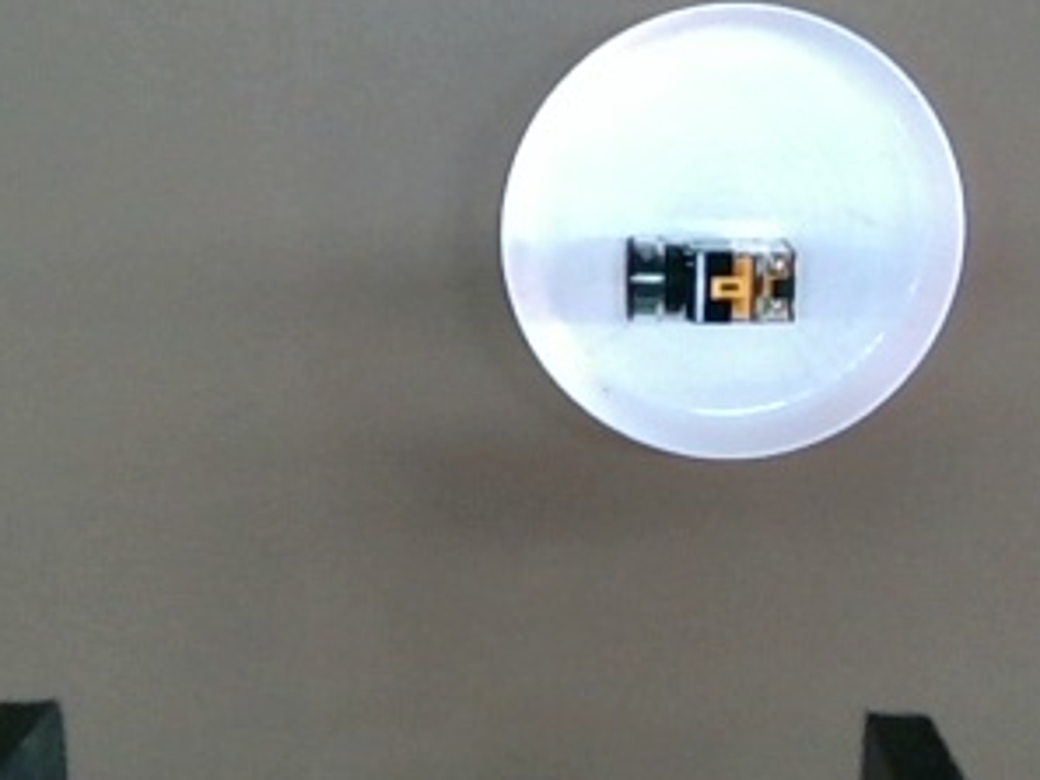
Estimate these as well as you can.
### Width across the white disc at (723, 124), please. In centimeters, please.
18.5

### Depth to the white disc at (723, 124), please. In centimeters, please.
54.9

